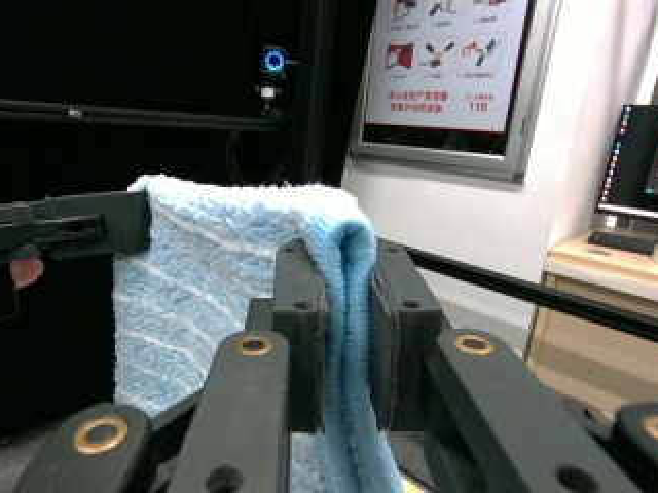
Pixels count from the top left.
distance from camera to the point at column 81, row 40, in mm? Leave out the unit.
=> 993
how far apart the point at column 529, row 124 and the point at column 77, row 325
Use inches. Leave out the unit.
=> 56.7
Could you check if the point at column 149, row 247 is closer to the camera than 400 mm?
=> yes
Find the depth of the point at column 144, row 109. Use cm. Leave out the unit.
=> 114.7
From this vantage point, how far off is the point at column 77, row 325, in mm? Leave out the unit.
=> 1308
